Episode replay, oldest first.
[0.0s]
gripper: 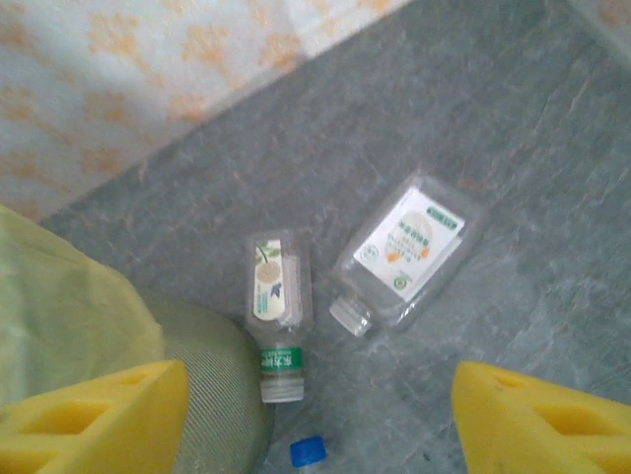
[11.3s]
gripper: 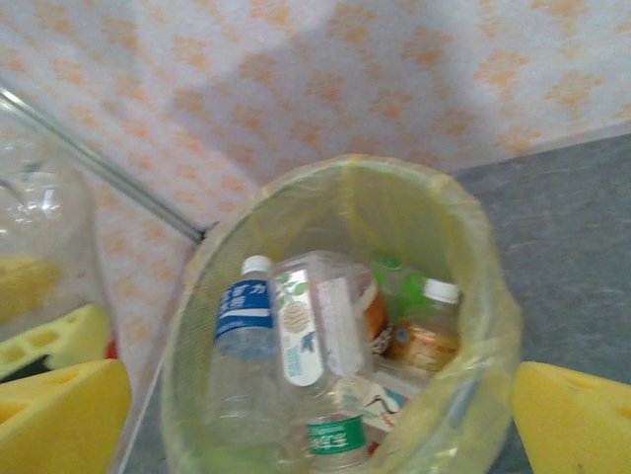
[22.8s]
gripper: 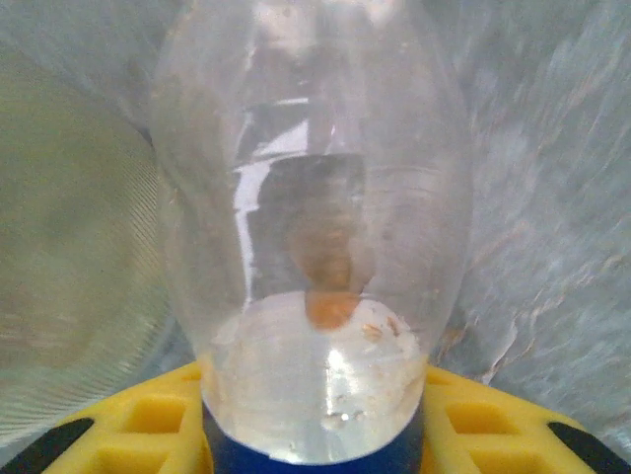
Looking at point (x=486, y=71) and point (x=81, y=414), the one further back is point (x=486, y=71).
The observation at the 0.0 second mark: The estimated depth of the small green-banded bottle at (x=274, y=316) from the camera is 358 mm.
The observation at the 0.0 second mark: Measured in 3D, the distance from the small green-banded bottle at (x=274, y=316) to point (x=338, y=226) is 128 mm.
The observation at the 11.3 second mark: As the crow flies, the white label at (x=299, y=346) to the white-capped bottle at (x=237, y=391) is 62 mm.
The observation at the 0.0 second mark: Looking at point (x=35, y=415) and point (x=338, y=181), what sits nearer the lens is point (x=35, y=415).
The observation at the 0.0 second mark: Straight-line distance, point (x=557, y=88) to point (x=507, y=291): 226 mm.
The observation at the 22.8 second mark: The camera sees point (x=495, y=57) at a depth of 215 mm.
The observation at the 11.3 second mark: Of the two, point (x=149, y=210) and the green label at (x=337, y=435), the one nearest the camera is the green label at (x=337, y=435).
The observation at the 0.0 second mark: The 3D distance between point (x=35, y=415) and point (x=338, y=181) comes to 400 mm.
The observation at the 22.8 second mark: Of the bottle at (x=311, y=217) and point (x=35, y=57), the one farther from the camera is point (x=35, y=57).
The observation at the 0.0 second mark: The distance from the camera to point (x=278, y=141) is 490 mm.
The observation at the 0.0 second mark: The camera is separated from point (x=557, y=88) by 406 mm.
